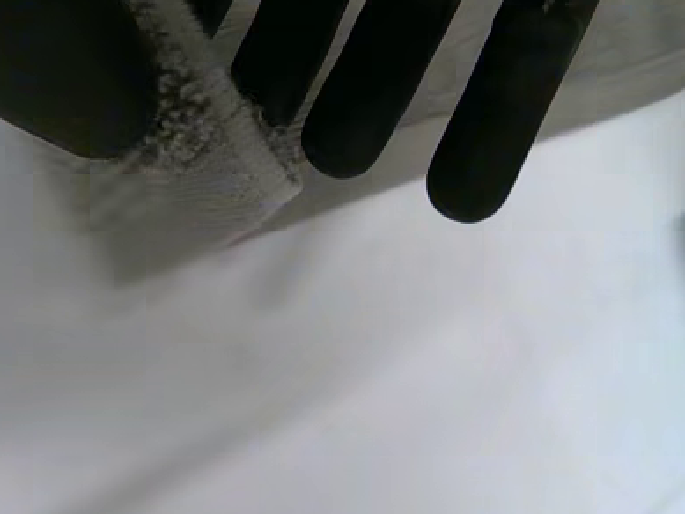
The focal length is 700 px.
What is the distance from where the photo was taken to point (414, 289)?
255mm

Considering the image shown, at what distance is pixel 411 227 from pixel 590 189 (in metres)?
0.09

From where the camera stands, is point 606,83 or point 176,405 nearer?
point 176,405

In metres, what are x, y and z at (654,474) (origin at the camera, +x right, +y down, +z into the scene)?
(0.121, 0.084, 0.296)

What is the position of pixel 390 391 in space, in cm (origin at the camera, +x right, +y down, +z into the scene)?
(1.6, 4.6, 24.6)

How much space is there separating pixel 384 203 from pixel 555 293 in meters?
0.08

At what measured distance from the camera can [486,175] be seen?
0.13 metres

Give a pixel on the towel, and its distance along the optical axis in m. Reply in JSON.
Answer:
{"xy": [611, 44], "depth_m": 0.318}

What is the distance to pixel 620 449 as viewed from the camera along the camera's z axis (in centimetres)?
29.0

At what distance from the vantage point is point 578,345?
284 millimetres

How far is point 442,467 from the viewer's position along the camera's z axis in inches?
9.97

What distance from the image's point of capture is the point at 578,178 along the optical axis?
297mm

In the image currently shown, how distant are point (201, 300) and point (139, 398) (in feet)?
0.12

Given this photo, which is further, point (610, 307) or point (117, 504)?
point (610, 307)

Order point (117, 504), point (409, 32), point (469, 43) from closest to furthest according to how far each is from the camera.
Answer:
point (409, 32) < point (117, 504) < point (469, 43)

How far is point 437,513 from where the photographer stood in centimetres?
25.1

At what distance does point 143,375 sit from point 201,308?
2.7 cm

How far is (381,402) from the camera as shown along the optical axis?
0.801 feet
